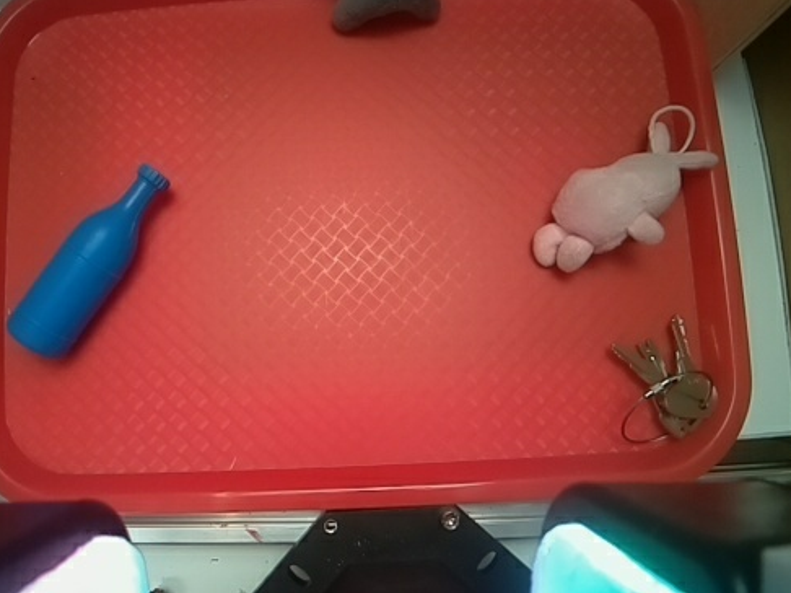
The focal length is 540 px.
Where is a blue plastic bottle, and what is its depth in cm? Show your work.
Location: (80, 267)
Opposite edges: (29, 349), (157, 170)
Span in pixels = sqrt((157 - 29)**2 + (349 - 170)**2) = 220 px
Real span ~ 11.4 cm
Distance = focal length * real span / span in pixels = 540 * 11.4 / 220 = 28.0 cm
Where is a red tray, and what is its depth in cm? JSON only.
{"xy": [349, 295], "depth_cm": 28.7}
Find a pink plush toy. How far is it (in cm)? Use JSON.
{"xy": [616, 201], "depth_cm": 25.6}
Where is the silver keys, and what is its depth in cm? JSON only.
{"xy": [664, 382], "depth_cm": 27.1}
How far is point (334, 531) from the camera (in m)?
0.259
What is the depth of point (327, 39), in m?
0.302
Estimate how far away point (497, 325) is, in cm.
28.3
